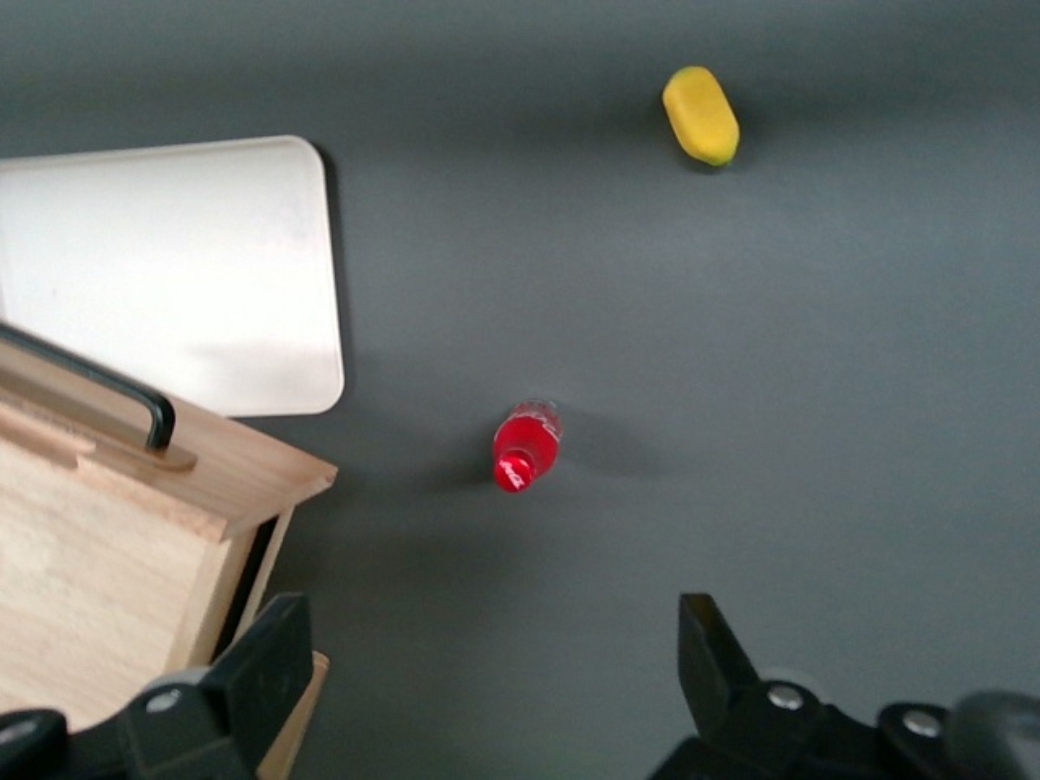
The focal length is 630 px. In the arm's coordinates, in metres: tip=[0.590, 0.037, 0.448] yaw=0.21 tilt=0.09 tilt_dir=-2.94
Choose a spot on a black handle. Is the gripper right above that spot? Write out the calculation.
Black handle: at (156, 405)
Going straight down, the gripper lands at: (563, 383)
Error right in the image ≈ -0.231 m
Error up in the image ≈ 0.023 m, ignoring height (the point only appears below the landing spot because of the viewpoint)
Image right, in the arm's axes = (cos(yaw), sin(yaw)) = (cos(0.21), sin(0.21)) = (0.978, 0.208)
Image up, in the arm's axes = (-sin(yaw), cos(yaw)) = (-0.208, 0.978)
Move = error right × image right + error up × image up = -0.231 × (0.978, 0.208) + 0.023 × (-0.208, 0.978) = (-0.231, -0.026) m
Goal = tip + move = (0.590, 0.037) + (-0.231, -0.026) = (0.359, 0.011) m
Length of the move = √((-0.231)² + (-0.026)²) = 0.232 m
Lined up (within 0.02 m)? 0.232 ≥ 0.02, so no
